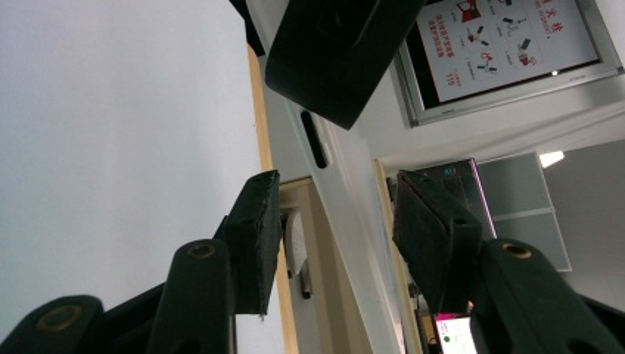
Estimate depth: the surface at (320, 250). (in metres) Leave out the unit. Answer: 1.47
Estimate the real-world distance between the surface at (320, 250) and the surface at (541, 149). (in metres) Leave out the unit. Answer: 1.39
Let me know the depth of the surface at (597, 77). (in metres) Leave out the unit. Answer: 1.24
Tell me how far into the scene the surface at (348, 316) sits, measured from the camera. (in metres) Leave out the unit. Answer: 1.37
